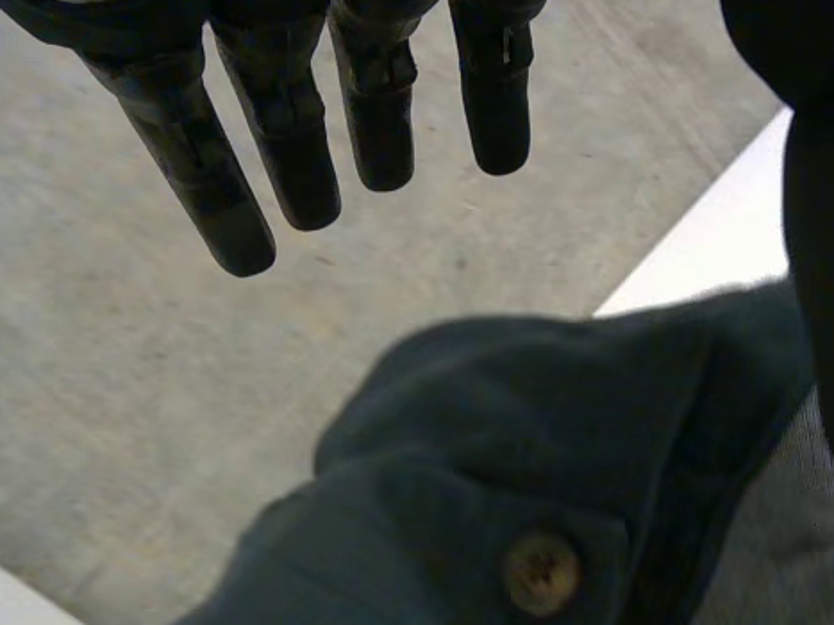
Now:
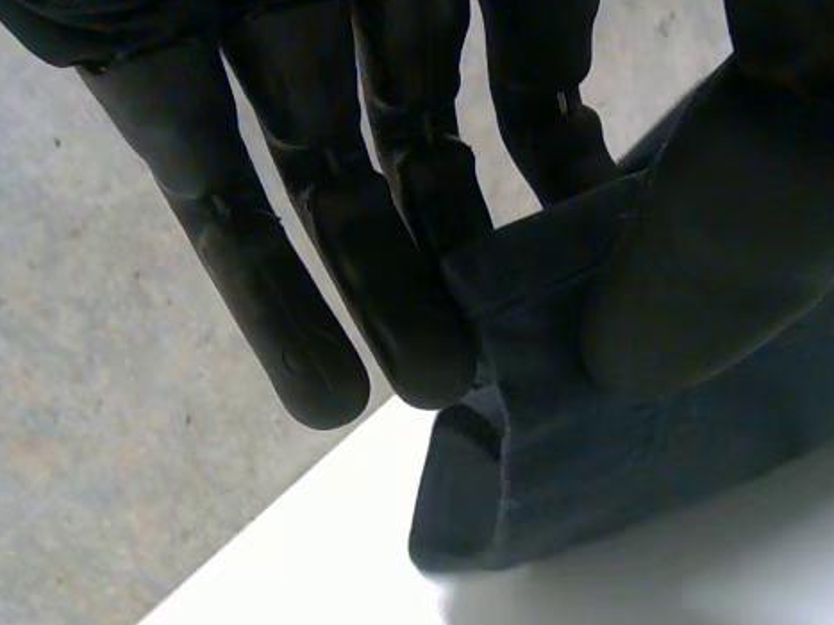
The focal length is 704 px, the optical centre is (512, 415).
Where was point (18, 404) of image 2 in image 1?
[292, 254]
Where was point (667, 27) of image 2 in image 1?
out of view
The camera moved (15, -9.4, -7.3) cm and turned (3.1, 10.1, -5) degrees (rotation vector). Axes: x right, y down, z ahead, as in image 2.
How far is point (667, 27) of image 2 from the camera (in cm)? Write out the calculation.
Same point in image 1: out of view, so can't triangulate
Depth by eye ≈ 74.7 cm
